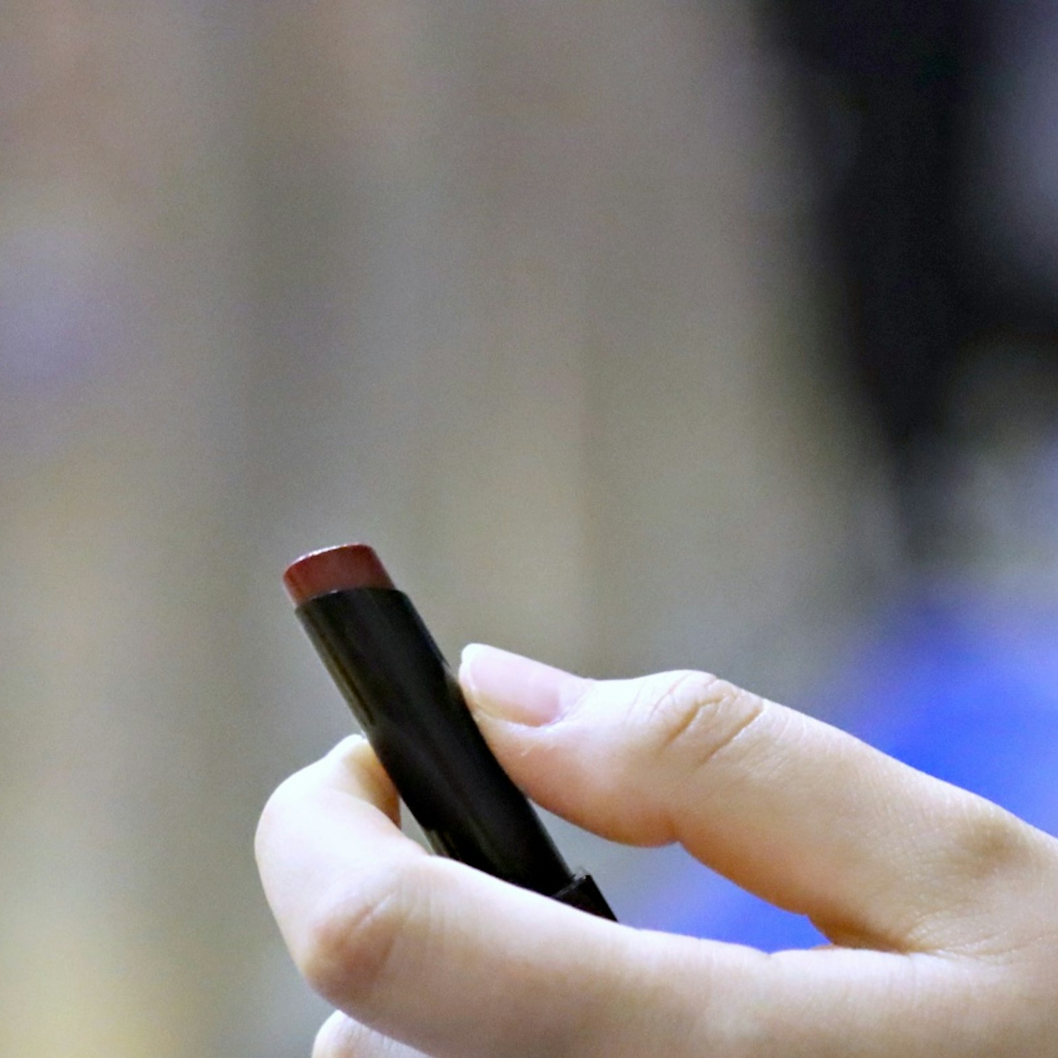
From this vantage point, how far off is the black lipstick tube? 0.367 metres
